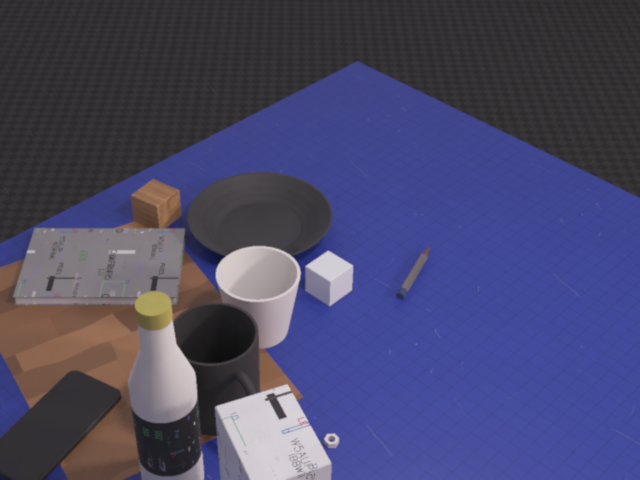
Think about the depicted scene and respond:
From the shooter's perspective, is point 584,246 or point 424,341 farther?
point 584,246

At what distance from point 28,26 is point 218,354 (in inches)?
100.06

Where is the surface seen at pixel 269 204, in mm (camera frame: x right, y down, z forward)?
(-66, -46, 1341)

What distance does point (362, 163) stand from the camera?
1425 mm

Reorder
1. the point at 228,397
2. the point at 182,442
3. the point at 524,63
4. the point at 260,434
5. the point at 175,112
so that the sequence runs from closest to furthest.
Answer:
1. the point at 260,434
2. the point at 182,442
3. the point at 228,397
4. the point at 175,112
5. the point at 524,63

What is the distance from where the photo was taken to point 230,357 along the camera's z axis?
1.093 m

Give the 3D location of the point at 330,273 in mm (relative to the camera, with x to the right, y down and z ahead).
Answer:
(12, 39, 1183)

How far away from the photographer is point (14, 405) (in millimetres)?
1071

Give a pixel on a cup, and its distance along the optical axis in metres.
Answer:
[260, 283], 1.169 metres

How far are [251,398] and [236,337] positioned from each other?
211 mm

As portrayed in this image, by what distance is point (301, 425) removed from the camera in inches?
33.12

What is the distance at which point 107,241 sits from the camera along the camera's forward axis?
4.142ft

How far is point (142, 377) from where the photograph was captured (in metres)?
0.887

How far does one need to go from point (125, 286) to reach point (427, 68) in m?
2.138

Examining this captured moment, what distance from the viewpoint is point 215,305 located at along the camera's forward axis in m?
1.047

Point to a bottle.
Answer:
[164, 397]

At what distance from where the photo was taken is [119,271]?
4.000 ft

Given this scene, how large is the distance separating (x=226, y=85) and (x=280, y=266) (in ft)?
6.574
